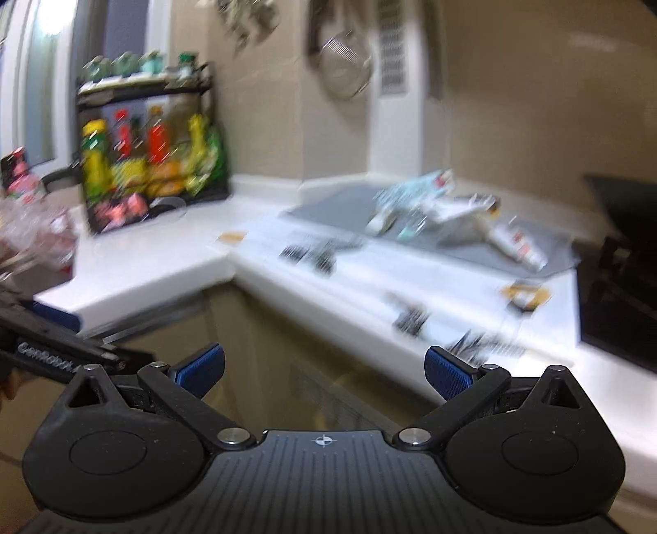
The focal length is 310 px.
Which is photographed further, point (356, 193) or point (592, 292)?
point (356, 193)

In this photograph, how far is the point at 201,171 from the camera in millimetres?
742

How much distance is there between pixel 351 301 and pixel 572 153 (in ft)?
2.08

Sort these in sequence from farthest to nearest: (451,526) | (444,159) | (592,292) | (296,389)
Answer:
(444,159) → (296,389) → (592,292) → (451,526)

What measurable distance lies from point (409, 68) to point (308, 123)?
0.894 ft

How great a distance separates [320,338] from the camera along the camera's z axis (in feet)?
1.15

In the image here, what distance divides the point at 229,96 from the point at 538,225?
81.2cm

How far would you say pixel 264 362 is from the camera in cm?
48.8

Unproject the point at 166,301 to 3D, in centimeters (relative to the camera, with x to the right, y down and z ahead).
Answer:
(-22.1, 3.1, 37.4)

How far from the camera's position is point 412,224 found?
0.47 meters

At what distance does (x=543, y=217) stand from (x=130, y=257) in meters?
0.85

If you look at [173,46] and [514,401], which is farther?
[173,46]

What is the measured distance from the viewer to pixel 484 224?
418 mm

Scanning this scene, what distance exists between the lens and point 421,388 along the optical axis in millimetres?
232

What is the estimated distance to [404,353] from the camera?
23.5 cm

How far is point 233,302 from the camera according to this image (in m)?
0.45

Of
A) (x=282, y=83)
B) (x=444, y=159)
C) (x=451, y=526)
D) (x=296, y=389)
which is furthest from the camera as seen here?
(x=444, y=159)

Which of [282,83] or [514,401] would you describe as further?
[282,83]

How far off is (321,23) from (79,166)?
64.6 centimetres

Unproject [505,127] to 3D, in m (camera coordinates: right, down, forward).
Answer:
(0.415, -0.357, 0.581)

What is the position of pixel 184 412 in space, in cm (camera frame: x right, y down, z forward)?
(-3.5, 3.2, 6.3)

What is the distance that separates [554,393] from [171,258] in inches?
18.58

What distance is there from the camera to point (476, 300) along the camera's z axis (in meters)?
0.27
